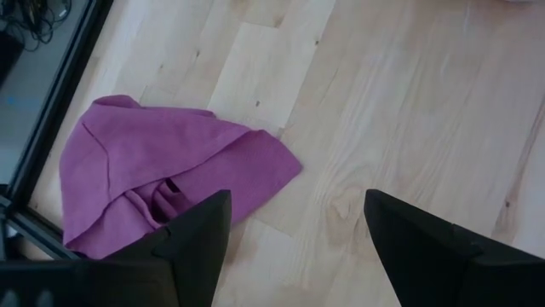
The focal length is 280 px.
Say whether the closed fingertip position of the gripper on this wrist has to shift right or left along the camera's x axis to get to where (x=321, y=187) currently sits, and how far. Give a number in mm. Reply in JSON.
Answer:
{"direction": "right", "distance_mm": 32}

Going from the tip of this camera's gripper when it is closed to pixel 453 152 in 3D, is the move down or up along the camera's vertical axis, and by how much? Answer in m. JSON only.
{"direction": "up", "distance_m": 0.022}

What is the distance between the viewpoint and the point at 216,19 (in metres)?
0.317

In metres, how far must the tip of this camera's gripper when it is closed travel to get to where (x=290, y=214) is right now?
0.151

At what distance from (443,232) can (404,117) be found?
192 mm

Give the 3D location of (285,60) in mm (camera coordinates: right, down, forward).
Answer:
(11, -97, 282)

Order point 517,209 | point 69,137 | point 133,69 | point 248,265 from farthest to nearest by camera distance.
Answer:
point 133,69, point 69,137, point 248,265, point 517,209

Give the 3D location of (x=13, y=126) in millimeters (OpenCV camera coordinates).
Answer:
(-378, -43, 394)

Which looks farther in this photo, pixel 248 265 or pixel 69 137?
pixel 69 137

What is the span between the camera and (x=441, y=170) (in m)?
0.224

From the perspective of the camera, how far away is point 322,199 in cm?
25.0

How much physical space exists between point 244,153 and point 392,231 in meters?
0.192

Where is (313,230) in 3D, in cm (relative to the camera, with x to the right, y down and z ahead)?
(3.5, 6.7, 24.8)

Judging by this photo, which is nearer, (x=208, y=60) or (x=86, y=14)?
(x=208, y=60)

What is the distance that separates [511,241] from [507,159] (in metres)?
0.062

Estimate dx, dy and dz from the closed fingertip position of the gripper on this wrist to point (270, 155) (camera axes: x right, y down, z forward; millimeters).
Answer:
(-14, -20, 154)

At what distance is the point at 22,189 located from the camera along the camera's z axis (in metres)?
0.359

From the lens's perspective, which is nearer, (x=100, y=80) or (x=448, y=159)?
(x=448, y=159)

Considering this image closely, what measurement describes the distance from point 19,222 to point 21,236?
0.060ft

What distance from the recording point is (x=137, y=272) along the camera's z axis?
0.048 meters

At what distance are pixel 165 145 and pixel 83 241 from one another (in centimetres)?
14.3

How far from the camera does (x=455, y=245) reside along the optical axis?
6.2 cm

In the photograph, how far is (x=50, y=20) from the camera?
0.403m

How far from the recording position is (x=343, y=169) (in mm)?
248

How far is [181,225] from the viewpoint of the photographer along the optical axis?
7.4 cm

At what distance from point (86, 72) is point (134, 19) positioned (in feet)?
0.322

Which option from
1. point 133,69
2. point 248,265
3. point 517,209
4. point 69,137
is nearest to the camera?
point 517,209
